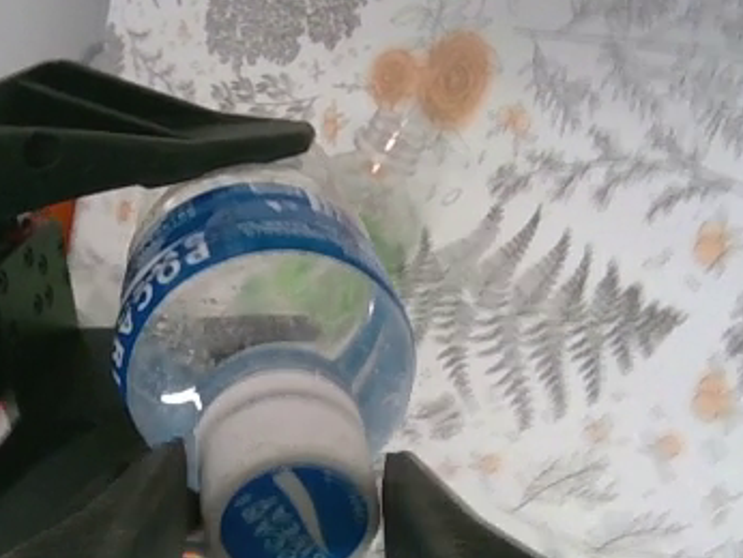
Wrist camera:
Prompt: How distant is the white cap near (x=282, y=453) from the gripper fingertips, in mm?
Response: 20 mm

